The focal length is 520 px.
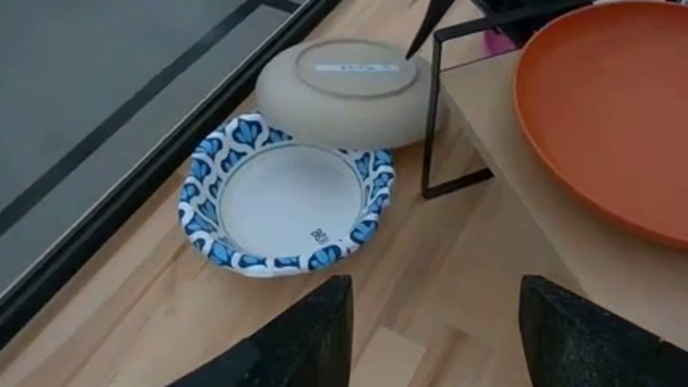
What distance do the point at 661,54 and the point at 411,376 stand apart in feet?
0.945

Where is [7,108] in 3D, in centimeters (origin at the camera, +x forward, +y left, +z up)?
(205.4, 124.5, 31.2)

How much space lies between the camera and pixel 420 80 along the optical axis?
502mm

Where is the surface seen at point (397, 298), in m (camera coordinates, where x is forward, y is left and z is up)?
(0.417, -0.044, -0.087)

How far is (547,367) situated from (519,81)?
0.818ft

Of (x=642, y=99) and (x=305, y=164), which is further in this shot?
(x=305, y=164)

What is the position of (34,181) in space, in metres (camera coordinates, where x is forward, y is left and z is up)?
(1.827, 1.029, 0.037)

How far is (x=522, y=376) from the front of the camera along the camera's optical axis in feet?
1.213

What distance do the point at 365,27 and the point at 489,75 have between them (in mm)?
330

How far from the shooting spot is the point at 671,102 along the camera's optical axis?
311 mm

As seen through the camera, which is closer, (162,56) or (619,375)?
(619,375)

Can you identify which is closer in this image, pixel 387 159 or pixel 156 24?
pixel 387 159

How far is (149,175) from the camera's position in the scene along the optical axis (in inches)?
19.64

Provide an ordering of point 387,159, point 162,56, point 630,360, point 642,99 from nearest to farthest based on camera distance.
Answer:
point 630,360, point 642,99, point 387,159, point 162,56

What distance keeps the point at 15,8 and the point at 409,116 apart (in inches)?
103.54

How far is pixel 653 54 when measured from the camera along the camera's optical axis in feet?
1.077

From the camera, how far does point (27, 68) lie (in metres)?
2.204

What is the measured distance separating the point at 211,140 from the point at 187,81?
1.760m

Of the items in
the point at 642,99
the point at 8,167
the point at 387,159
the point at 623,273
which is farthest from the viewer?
the point at 8,167

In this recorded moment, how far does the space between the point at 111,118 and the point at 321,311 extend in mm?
2121

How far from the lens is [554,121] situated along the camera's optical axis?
1.000 feet

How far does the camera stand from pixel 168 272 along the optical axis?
449 mm

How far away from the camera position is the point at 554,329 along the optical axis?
84 mm
